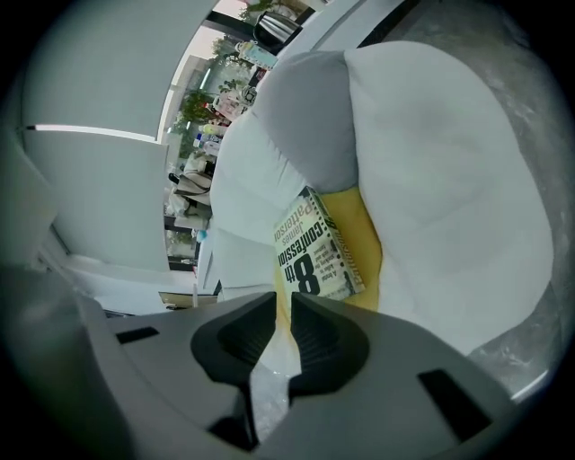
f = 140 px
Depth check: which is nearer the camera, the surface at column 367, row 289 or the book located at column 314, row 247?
surface at column 367, row 289
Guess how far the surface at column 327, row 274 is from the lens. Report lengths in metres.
0.211
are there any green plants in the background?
yes, there are some green plants near the window.
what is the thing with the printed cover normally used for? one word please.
reading
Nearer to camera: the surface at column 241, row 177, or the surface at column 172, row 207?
surface at column 241, row 177
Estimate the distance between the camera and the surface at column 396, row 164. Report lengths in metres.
0.119
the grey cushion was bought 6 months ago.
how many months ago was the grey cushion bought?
6 months ago
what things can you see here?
a thick paperback on a yellow surface, some white and grey cushions, a gripper, and plants and clutter by a window.
